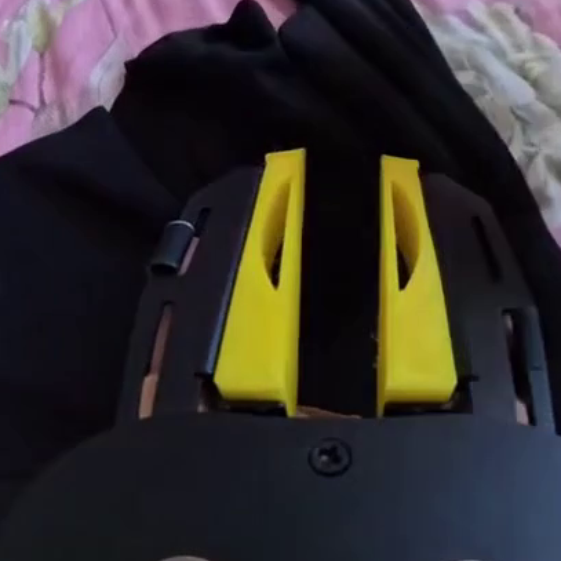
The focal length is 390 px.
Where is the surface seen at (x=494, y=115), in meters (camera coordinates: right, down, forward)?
(0.159, -0.116, 0.240)

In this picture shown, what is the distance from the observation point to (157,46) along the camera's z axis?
0.233 metres

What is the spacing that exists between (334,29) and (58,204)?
0.742 ft

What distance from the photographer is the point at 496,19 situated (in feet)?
0.828

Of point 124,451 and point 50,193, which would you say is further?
point 50,193

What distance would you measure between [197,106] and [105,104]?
0.076 m

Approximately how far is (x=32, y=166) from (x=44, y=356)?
125 millimetres

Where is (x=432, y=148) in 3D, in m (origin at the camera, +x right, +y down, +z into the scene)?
(0.092, -0.078, 0.214)

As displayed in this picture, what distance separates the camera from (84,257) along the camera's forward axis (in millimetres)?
233

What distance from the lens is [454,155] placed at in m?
0.217

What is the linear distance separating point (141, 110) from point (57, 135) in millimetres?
64

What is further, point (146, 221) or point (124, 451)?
point (146, 221)

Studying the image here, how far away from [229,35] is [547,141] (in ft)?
0.838

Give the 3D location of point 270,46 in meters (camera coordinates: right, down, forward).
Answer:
(-0.011, -0.153, 0.227)

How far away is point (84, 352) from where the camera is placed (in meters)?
0.223

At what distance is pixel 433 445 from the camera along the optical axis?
56 mm

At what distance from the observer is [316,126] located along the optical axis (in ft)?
0.724

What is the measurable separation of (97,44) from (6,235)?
16.5cm

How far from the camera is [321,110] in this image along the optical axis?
222 millimetres

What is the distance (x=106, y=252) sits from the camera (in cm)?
23.3

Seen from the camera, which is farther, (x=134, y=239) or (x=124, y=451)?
(x=134, y=239)
